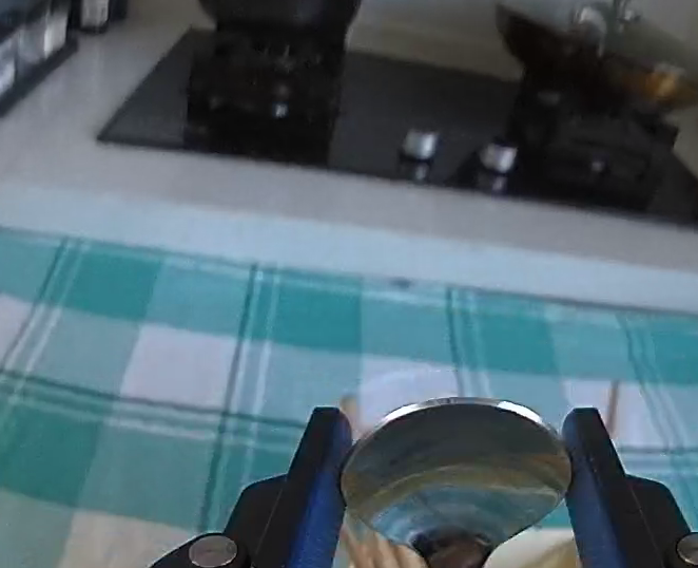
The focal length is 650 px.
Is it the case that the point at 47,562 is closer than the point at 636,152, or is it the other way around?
the point at 47,562

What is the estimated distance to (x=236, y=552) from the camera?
7.8 centimetres

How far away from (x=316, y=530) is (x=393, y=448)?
2.1 cm

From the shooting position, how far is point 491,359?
1.720ft

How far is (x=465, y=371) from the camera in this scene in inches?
20.10

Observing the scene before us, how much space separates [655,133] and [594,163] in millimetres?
103

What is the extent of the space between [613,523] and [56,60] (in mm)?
845

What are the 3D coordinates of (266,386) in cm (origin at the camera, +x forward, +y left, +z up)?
(46.5, 6.1, -7.4)

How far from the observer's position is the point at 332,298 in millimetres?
554

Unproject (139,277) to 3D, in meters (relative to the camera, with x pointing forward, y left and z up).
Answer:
(0.532, 0.178, 0.005)

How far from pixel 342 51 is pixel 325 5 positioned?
8.3 centimetres

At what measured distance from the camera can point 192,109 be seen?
0.69m

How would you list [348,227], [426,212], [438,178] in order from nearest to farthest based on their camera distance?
1. [348,227]
2. [426,212]
3. [438,178]

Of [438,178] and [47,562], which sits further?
[438,178]

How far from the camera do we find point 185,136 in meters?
0.63

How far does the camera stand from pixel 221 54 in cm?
71.8

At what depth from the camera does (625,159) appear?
2.487ft

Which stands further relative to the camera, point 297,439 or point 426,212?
point 426,212

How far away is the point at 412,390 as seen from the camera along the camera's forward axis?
1.588ft

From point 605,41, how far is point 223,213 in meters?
0.45

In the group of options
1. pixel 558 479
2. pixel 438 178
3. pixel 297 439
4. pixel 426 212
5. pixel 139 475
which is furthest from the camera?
pixel 438 178

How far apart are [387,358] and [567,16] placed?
0.47m

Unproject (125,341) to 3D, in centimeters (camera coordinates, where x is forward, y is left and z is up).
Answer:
(47.5, 17.1, -4.4)
